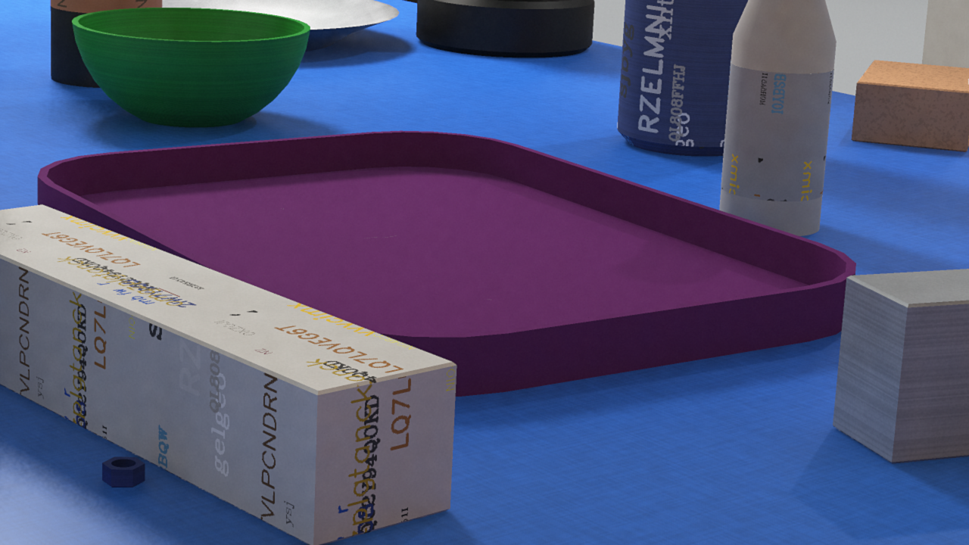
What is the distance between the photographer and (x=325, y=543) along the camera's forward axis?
0.510 meters

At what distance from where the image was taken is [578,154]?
1.002m

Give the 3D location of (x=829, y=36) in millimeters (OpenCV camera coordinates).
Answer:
(140, -96, 842)

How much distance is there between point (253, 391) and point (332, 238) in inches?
11.33

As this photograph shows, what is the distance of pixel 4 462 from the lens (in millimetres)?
556

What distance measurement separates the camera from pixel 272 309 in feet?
1.854

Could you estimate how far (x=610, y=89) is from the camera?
118.8cm

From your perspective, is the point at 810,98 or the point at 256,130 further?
the point at 256,130

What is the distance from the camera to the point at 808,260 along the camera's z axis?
76.6 centimetres

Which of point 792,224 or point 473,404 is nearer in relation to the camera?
point 473,404

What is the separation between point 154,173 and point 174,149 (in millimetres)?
13

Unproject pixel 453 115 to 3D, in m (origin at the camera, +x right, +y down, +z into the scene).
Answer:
(-0.016, -0.082, 1.086)

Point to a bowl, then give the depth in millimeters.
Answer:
(188,66), 982 millimeters

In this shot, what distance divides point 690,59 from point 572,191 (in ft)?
0.464

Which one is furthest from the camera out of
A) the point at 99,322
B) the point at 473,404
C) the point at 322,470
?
the point at 473,404

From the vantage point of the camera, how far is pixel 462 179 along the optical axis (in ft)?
3.010

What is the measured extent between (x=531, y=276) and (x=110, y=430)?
8.91 inches

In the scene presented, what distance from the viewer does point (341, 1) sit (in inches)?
53.94
